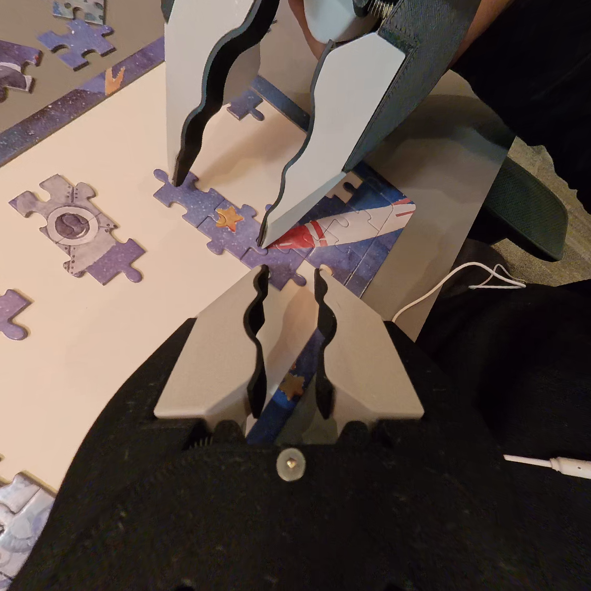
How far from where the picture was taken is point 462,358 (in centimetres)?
16.8

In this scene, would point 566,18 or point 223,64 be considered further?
point 566,18

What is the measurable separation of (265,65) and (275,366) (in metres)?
0.222

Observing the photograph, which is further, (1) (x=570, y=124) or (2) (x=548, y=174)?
(2) (x=548, y=174)

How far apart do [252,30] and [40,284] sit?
0.490 ft

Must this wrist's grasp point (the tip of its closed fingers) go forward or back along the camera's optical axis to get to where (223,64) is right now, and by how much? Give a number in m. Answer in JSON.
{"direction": "back", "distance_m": 0.049}

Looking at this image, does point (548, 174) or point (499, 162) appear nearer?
point (499, 162)

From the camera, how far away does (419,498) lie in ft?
0.150

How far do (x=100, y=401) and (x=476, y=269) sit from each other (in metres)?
0.342

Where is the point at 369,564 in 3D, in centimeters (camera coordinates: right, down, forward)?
(1.2, 4.2, 3.9)

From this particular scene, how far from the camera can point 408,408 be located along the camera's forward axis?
0.065 metres

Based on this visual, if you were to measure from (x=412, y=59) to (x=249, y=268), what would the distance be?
0.116 m

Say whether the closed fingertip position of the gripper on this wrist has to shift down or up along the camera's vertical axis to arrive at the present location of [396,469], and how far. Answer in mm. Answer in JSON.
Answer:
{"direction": "down", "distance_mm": 49}

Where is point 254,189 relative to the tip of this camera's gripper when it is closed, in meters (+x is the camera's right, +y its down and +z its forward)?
(-0.028, -0.056, 0.012)

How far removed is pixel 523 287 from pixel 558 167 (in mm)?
135

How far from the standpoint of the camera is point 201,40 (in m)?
0.094

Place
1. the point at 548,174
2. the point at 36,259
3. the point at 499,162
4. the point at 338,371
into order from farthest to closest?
the point at 548,174 > the point at 499,162 > the point at 36,259 > the point at 338,371

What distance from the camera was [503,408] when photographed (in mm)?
132

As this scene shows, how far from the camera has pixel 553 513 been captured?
0.100m

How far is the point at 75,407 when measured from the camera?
117mm

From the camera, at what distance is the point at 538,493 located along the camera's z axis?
0.105 metres

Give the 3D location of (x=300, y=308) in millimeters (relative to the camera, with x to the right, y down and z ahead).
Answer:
(3, 8, 155)

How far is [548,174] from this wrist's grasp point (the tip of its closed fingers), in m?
2.006

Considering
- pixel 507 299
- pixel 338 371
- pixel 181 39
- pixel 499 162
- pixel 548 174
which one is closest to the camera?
pixel 338 371

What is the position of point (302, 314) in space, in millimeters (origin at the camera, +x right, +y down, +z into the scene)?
(5, 12, 154)

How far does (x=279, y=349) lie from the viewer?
0.480 ft

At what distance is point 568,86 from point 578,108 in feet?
0.076
